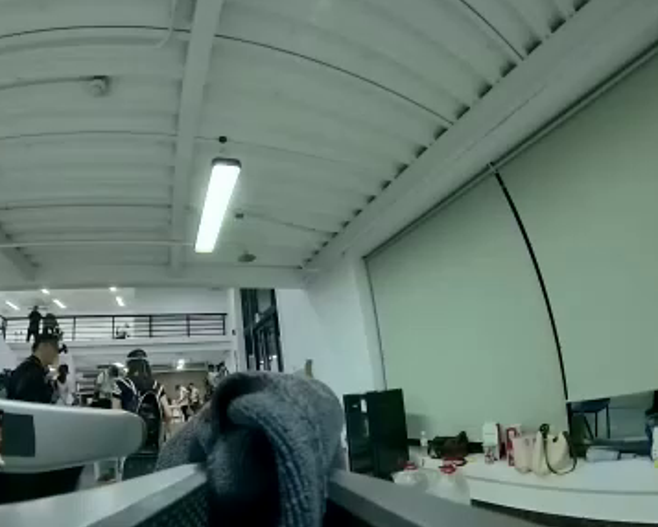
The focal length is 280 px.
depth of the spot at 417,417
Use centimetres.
252.9 cm

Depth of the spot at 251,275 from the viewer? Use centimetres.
387.0 cm

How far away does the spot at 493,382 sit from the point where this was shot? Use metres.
2.025 m

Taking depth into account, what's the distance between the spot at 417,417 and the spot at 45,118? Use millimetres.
3909 mm

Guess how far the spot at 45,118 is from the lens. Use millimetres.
1189 mm

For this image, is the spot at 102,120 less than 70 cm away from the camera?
no

